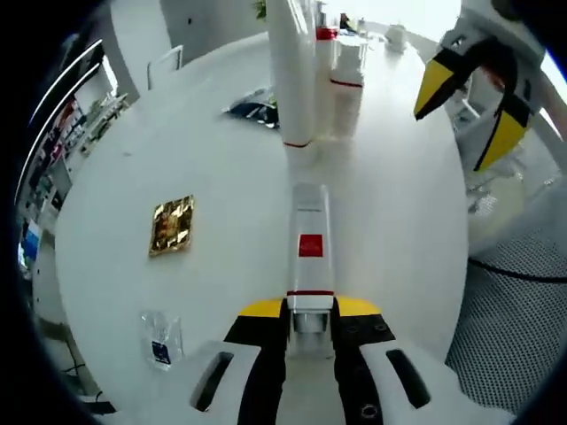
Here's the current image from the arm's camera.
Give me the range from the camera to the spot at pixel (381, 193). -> 16.9 centimeters
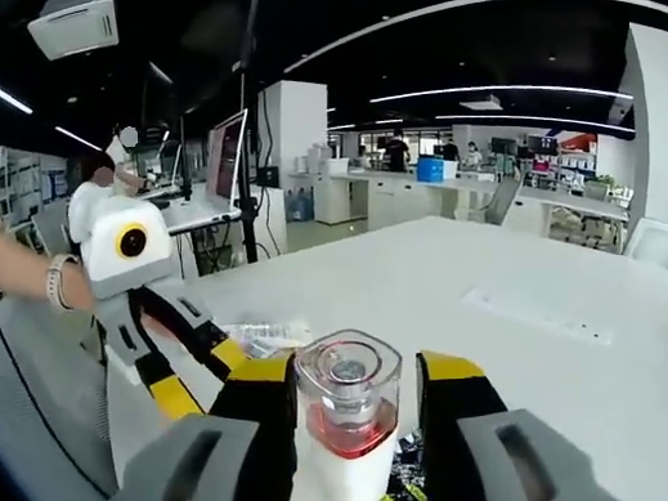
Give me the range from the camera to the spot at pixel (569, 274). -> 47.1 centimeters
